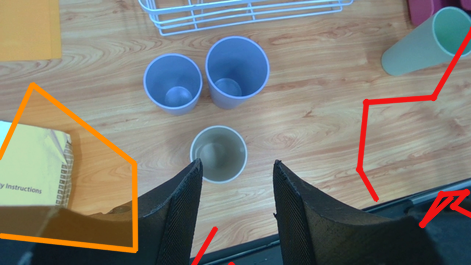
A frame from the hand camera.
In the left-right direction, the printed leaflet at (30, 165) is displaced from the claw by 0.32 metres to the left.
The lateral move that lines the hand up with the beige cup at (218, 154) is 0.04 metres to the left.
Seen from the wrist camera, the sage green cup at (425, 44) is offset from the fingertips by 0.32 metres to the right.
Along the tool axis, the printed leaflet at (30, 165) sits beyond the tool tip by 0.11 metres.
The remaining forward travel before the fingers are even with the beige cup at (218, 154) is 0.17 metres.
